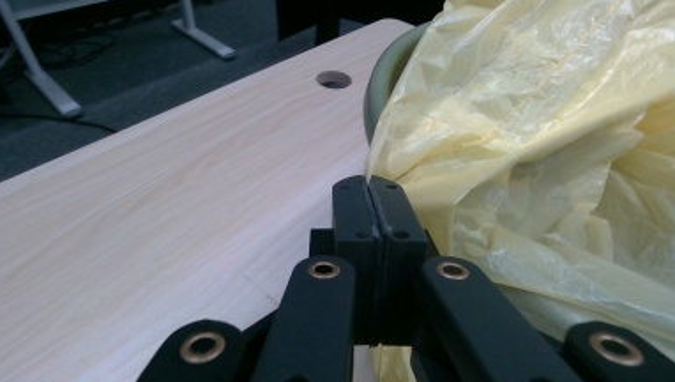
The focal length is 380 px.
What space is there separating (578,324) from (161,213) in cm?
34.8

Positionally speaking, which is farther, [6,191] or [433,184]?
[6,191]

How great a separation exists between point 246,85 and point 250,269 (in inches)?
11.16

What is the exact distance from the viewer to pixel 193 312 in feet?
0.936

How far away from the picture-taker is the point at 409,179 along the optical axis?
0.449ft

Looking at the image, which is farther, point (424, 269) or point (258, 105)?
point (258, 105)

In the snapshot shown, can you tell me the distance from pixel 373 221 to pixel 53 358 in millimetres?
279

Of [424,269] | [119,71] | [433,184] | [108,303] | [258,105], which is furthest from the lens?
[119,71]

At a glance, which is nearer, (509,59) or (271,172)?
(509,59)

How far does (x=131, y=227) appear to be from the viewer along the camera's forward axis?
0.334 metres

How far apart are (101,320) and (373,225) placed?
0.892 ft

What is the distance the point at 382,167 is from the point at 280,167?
0.272m

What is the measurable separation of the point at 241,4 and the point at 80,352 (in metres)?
2.508

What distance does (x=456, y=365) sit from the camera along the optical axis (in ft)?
0.201

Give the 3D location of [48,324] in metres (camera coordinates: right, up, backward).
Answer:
(-0.207, -0.095, -0.270)

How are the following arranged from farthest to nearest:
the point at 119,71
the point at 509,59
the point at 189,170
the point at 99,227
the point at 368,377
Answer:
the point at 119,71, the point at 189,170, the point at 99,227, the point at 368,377, the point at 509,59

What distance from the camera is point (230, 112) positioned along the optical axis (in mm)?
463

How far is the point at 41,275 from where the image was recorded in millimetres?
296

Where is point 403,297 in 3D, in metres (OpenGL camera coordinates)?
(0.014, -0.023, -0.085)

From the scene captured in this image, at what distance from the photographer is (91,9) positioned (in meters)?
1.998

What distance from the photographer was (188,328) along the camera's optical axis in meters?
0.061

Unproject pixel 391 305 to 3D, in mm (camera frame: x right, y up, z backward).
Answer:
(12, -25, -85)

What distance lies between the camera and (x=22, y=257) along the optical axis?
0.305 metres
